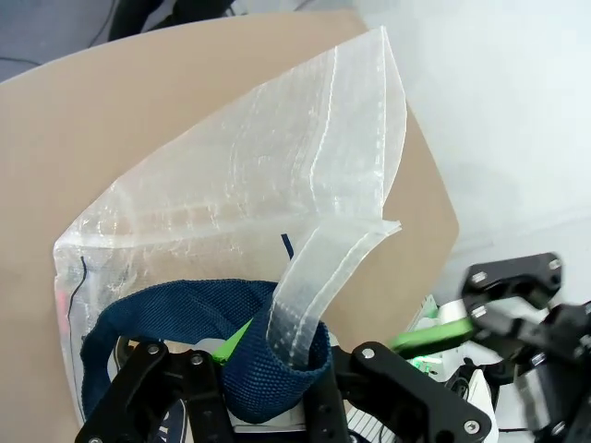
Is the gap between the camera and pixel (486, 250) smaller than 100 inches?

Yes.

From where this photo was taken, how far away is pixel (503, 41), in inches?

33

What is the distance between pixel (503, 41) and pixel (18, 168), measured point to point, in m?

1.26

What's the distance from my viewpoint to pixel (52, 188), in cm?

26

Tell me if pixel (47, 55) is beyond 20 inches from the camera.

Yes.

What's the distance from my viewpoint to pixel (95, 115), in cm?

29

